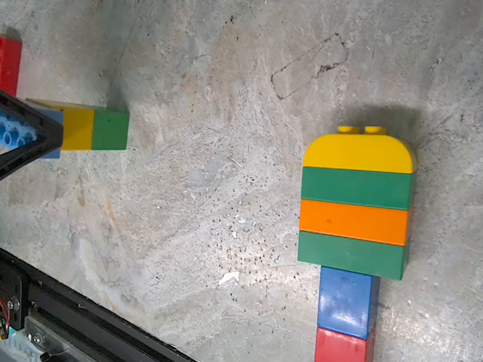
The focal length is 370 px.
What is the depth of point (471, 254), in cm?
22.3
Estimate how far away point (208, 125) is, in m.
0.301
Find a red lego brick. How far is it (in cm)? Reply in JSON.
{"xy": [341, 358], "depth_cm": 23.8}
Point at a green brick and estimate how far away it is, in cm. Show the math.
Position in the image: (348, 254)
Edges: (299, 247), (404, 263)
Span in pixels = √((404 - 299)² + (263 - 247)²) = 106 px
Physical span ≈ 6.2 cm
Distance = focal length · physical span / span in pixels = 370 · 6.2 / 106 = 21.6 cm
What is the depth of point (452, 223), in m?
0.226
